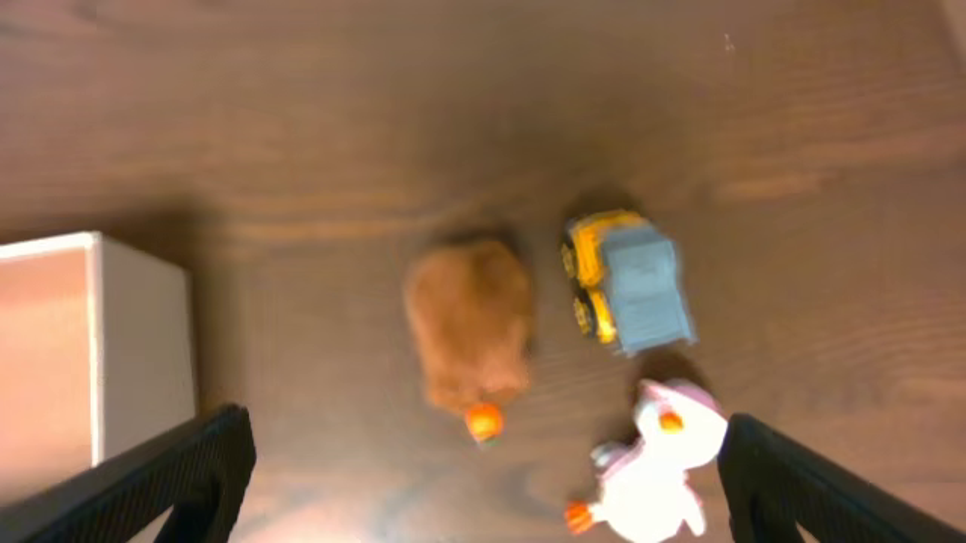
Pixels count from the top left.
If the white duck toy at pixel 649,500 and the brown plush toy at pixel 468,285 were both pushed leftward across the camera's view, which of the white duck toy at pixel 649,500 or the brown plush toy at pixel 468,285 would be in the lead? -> The brown plush toy
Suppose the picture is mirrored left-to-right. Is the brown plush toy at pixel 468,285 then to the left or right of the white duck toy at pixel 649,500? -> Right
